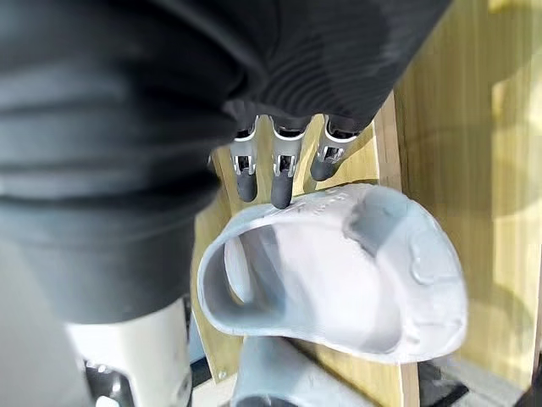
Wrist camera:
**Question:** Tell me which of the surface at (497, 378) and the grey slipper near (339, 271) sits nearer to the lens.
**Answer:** grey slipper near (339, 271)

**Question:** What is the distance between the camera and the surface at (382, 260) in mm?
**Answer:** 101

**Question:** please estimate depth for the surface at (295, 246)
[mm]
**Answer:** 172

